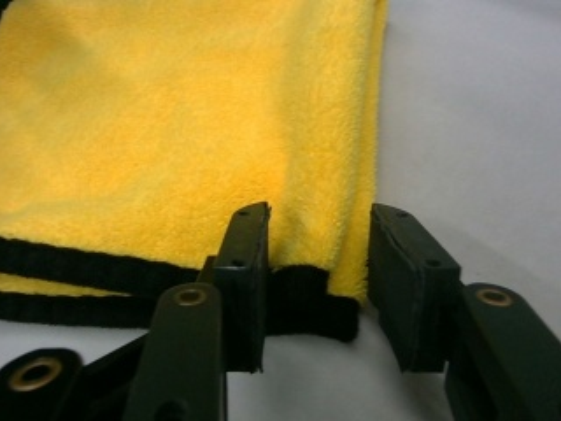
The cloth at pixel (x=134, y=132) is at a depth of 14 cm.
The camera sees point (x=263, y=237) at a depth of 8 cm.
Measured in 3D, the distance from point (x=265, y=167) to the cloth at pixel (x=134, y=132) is 6 cm.
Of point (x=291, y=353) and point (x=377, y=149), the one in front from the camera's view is point (x=291, y=353).
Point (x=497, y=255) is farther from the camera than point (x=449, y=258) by 4 cm.
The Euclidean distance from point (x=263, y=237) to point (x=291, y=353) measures 4 cm.
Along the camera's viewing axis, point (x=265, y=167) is 11 cm out.
